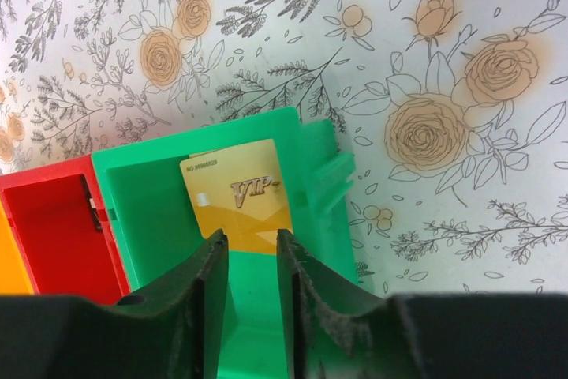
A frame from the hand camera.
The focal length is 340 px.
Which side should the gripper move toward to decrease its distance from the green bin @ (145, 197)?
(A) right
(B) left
(B)

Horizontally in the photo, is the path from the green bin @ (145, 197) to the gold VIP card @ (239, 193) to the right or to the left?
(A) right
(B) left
(A)

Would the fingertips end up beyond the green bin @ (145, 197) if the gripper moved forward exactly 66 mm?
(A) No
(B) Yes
(B)

